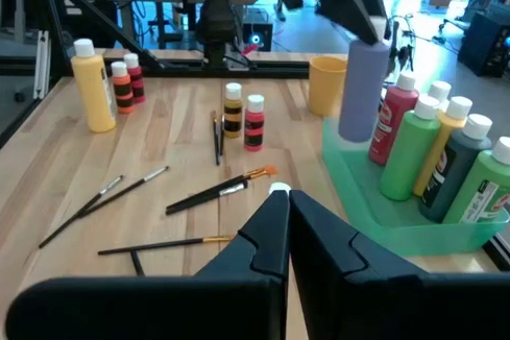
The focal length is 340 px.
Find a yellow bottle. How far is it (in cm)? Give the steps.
Location: (453, 119)
Opposite edges: (420, 171), (465, 97)
Span in pixels = sqrt((465 - 420)**2 + (171 - 97)**2) = 87 px
Physical span ~ 11.6 cm
Depth = focal length * physical span / span in pixels = 340 * 11.6 / 87 = 45.3 cm
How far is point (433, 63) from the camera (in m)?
3.279
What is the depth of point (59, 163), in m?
0.538
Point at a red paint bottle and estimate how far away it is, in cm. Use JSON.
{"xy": [402, 96], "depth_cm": 51.3}
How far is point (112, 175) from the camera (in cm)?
52.1
